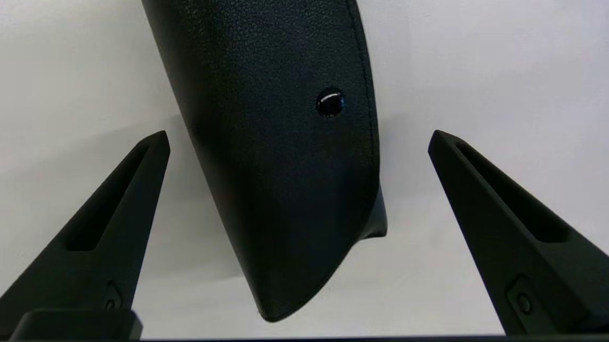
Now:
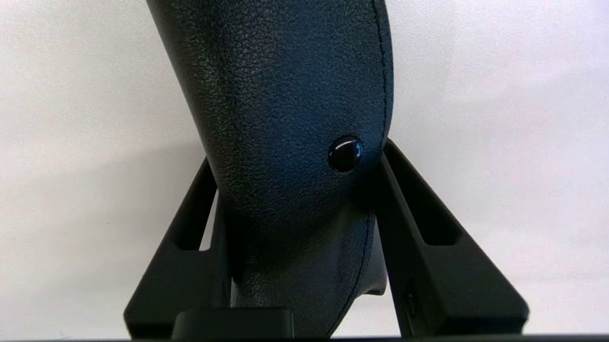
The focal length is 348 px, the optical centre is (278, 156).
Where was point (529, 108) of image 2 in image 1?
[472, 76]
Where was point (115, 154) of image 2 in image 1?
[103, 134]
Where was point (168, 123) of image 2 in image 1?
[152, 103]
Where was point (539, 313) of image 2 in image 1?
hidden
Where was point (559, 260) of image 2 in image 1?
hidden
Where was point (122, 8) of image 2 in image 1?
out of view
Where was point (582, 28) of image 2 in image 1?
[509, 4]
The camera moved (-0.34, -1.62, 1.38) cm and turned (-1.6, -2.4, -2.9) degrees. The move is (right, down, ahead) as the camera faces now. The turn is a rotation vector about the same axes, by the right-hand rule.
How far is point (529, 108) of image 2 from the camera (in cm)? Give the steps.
In image 1: (472, 76)
Lens distortion: small
Corrected for the turn = (472, 76) rotated by (1.6, 2.4, 2.9) degrees = (497, 74)
Parallax in y = 74 − 108 = -34 px
Pixels from centre = 74 − 156 = -82 px
Depth = (focal length × move down − pixels from centre × move ahead) / parallax = (348 × (-1.62) − (-82) × 1.38) / (-34) = (-563.76 − (-113.16)) / (-34) = -450.6 / (-34) = 13.3 cm
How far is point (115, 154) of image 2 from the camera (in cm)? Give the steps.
In image 1: (103, 134)
Lens distortion: small
Corrected for the turn = (103, 134) rotated by (1.6, 2.4, 2.9) degrees = (122, 116)
Parallax in y = 116 − 154 = -38 px
Pixels from centre = 116 − 156 = -40 px
Depth = (focal length × move down − pixels from centre × move ahead) / parallax = (348 × (-1.62) − (-40) × 1.38) / (-38) = (-563.76 − (-55.2)) / (-38) = -508.56 / (-38) = 13.4 cm
